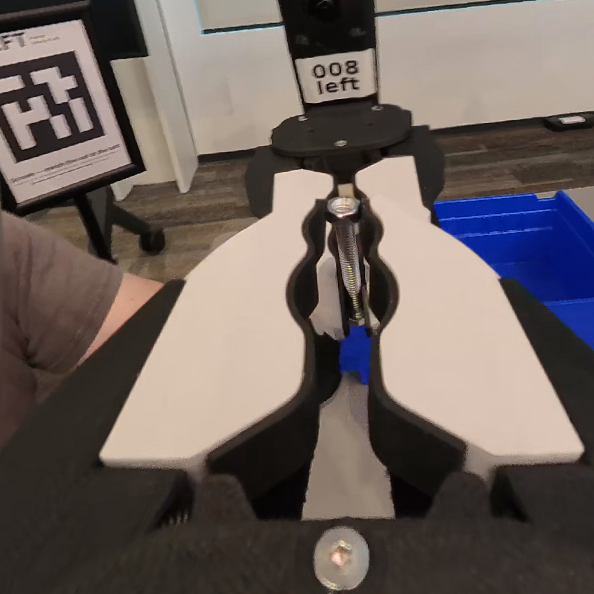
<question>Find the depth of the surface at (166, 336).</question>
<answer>Approximately 9 cm.</answer>
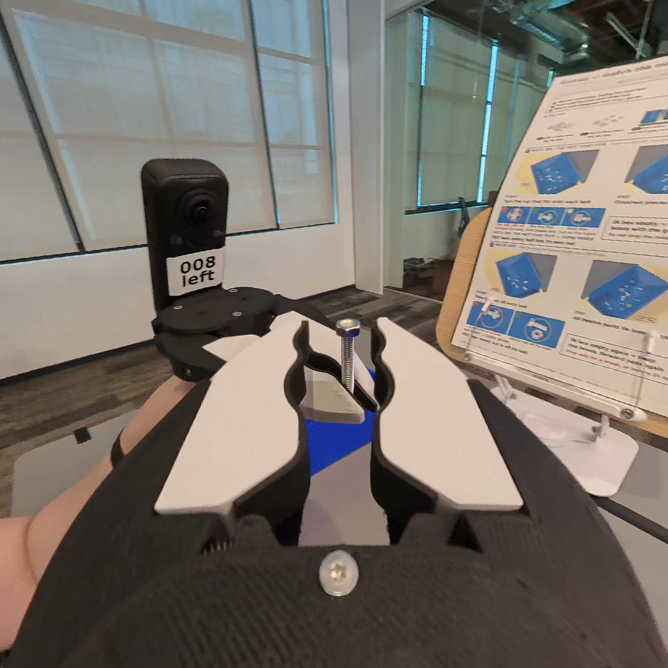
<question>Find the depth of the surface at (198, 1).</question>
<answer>Approximately 243 cm.</answer>
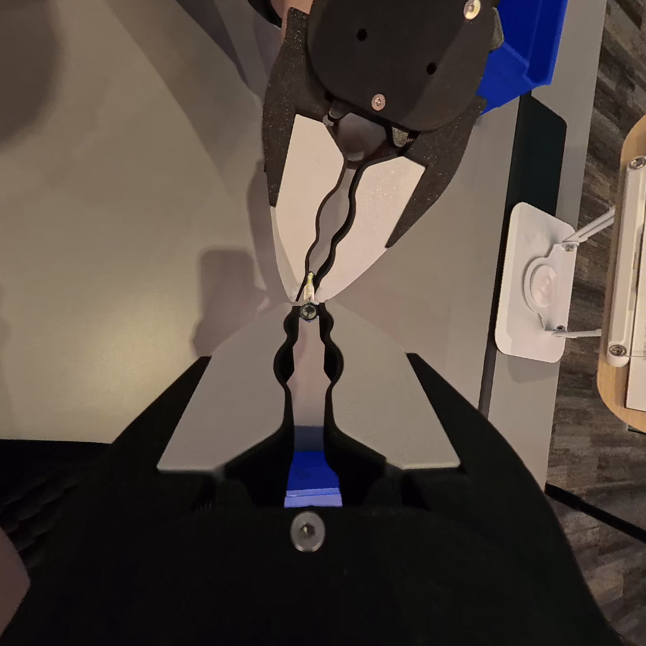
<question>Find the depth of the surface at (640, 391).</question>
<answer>Approximately 30 cm.</answer>
